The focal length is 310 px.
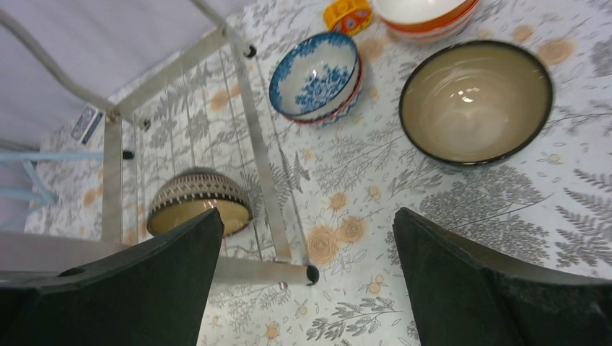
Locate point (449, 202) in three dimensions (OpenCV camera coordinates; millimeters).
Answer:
(145, 26, 321)

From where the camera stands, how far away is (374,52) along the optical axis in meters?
0.418

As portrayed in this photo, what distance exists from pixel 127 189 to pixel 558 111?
0.653m

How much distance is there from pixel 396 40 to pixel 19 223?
934 millimetres

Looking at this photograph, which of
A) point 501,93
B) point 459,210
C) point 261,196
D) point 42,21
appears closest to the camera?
point 501,93

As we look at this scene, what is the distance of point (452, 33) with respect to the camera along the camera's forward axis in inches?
14.52

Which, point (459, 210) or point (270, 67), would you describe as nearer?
point (459, 210)

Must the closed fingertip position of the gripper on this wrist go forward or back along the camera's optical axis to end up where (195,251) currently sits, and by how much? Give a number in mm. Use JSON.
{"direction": "back", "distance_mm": 34}

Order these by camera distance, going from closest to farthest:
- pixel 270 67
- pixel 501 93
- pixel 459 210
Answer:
pixel 501 93 → pixel 459 210 → pixel 270 67

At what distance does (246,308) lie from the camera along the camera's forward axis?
0.394 m

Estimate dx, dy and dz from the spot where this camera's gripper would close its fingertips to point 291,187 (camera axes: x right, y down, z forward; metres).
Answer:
(-0.023, -0.003, 0.265)

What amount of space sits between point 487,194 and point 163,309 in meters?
0.309

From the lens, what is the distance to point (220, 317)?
1.335 ft

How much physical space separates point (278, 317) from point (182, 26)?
0.552m

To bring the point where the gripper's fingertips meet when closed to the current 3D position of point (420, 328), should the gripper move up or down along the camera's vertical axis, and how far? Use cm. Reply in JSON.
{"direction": "down", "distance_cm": 3.9}

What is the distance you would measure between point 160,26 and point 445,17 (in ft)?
1.705

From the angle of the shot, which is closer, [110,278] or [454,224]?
[110,278]

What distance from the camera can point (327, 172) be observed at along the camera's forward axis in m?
0.397

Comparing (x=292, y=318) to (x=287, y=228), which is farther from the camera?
(x=287, y=228)

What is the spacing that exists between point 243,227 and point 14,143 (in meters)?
0.785

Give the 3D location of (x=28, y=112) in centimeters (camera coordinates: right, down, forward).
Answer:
(-65.0, -14.8, 71.5)

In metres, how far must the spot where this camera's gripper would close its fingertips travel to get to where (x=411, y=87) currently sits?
0.216

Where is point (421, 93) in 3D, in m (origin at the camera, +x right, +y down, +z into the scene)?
(0.112, -0.083, 0.308)

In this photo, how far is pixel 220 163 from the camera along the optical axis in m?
0.489

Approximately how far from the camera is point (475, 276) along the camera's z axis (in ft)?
0.250

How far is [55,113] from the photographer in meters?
0.733

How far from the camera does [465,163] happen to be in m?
0.265
